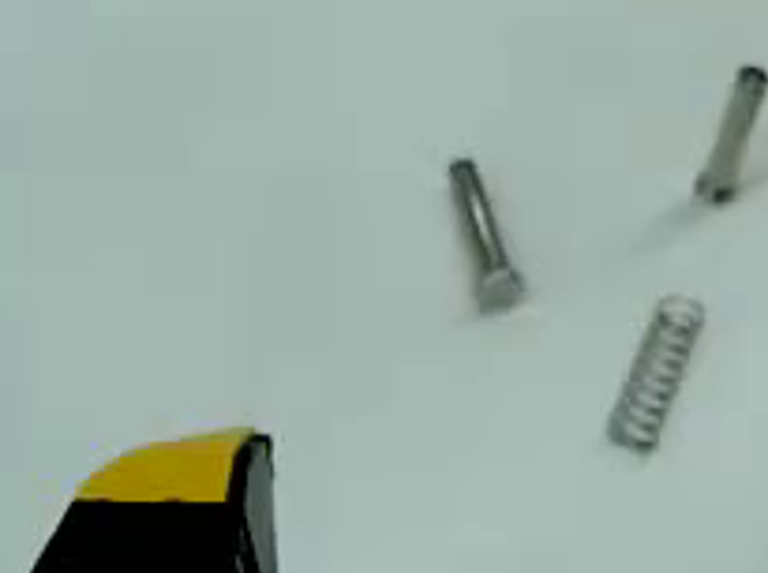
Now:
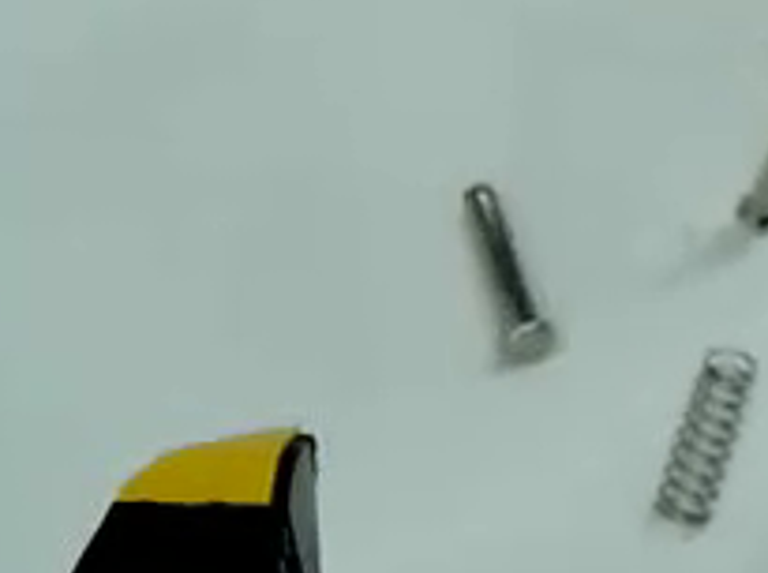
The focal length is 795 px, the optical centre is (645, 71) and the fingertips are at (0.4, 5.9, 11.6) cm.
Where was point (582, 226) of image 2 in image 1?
[552, 197]
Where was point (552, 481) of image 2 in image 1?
[515, 412]
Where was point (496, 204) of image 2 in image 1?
[475, 177]
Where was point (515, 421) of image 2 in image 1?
[483, 366]
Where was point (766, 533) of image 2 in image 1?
[710, 461]
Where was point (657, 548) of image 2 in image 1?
[608, 470]
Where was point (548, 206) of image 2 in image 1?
[522, 180]
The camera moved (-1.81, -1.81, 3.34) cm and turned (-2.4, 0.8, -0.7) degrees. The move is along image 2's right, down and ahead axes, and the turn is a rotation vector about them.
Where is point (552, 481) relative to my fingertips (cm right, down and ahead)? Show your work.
Same point in image 1: (515, 412)
Lens distortion: too large to triangulate
Depth ~ 19.1 cm
Right of the camera ~ -2.5 cm
Down from the camera ~ 10.9 cm
Offset = (right, down, depth) - fingertips = (-2.5, 10.9, 19.1) - (0.4, 5.9, 11.6) = (-2.9, 5.0, 7.5) cm
Is that point where the fingertips would close? no
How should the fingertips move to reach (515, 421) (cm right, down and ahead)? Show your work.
Same point in image 1: (483, 366)
Lens distortion: too large to triangulate
Depth ~ 20.2 cm
Right of the camera ~ -3.6 cm
Down from the camera ~ 9.6 cm
Offset = (right, down, depth) - fingertips = (-3.6, 9.6, 20.2) - (0.4, 5.9, 11.6) = (-4.0, 3.7, 8.6) cm
Is that point where the fingertips would close? no
